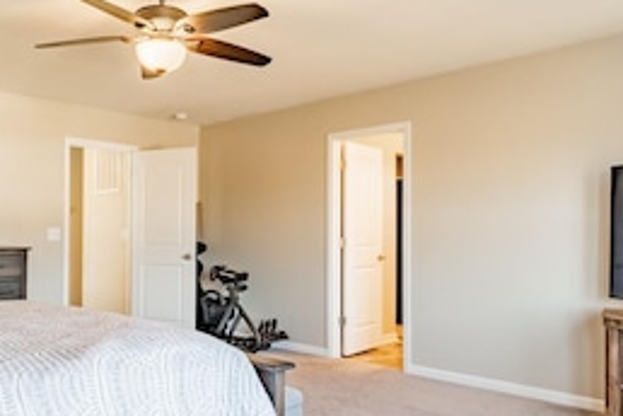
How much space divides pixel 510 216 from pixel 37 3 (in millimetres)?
3436

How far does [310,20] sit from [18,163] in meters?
3.00

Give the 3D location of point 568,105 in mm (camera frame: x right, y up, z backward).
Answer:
(1631, 667, -4284)

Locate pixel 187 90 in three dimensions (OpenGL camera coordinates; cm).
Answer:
(-111, 99, -493)

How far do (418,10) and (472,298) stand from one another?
2242 mm

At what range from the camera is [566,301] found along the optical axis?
426cm

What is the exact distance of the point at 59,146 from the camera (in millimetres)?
5171

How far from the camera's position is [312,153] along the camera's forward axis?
5.64 m

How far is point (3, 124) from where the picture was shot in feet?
15.6

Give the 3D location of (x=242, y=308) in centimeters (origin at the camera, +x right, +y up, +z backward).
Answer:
(-79, -107, -612)

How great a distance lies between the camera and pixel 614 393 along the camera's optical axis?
12.0ft

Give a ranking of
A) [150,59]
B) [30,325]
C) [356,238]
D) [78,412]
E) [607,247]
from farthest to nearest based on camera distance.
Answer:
1. [356,238]
2. [607,247]
3. [150,59]
4. [30,325]
5. [78,412]

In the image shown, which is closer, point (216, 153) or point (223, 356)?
point (223, 356)

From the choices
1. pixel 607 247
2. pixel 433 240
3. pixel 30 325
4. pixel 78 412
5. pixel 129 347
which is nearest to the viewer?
pixel 78 412

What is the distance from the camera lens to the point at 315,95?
5350 mm

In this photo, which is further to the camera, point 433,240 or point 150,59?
point 433,240

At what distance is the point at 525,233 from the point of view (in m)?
4.45

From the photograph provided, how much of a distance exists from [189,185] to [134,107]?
925 millimetres

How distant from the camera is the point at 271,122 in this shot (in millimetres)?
5954

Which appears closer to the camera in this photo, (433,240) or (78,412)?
(78,412)

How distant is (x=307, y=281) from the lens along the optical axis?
5.68 m

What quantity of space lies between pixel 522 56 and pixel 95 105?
3613 millimetres

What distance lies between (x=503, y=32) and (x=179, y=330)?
2864 millimetres
